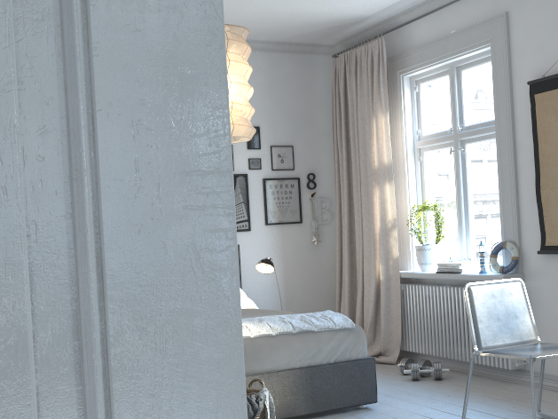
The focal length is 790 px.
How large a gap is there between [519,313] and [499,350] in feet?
1.03

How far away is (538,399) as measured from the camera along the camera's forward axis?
4.40 metres

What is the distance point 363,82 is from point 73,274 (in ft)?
20.2

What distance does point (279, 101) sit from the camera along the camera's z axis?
713 centimetres

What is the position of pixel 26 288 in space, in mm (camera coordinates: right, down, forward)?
(-200, 63, 620)

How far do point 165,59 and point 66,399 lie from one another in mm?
298

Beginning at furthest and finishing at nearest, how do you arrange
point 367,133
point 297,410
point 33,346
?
point 367,133, point 297,410, point 33,346

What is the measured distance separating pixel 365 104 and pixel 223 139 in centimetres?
595

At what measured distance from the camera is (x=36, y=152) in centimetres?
64

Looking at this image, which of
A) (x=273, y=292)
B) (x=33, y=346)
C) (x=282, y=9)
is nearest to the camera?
(x=33, y=346)

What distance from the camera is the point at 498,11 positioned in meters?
5.49

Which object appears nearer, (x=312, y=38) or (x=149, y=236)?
(x=149, y=236)

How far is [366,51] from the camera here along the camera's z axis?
6.59 m

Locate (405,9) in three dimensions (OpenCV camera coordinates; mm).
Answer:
(997, -1570, 6245)

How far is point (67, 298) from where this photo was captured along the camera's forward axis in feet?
2.11

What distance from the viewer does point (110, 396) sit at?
0.65m

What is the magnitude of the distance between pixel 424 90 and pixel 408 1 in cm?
78

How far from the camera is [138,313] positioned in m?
0.66

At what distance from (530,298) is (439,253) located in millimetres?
1019

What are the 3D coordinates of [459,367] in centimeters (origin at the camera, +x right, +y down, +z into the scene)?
(137, 120, 591)

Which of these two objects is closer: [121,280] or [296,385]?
[121,280]

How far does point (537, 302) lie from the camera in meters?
5.25

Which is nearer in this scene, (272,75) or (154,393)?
(154,393)
